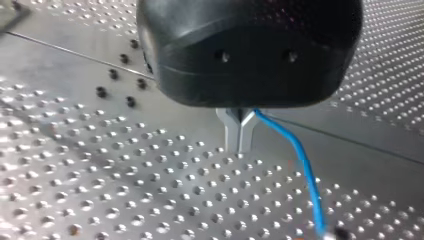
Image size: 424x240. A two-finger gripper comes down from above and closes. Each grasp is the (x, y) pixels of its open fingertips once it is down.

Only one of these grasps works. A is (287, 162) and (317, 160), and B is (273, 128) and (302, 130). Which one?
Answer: A

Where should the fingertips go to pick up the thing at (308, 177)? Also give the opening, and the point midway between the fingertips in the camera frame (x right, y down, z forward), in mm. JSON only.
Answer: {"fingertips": [[281, 173], [325, 160]], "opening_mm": 58, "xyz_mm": [91, 41, 308]}

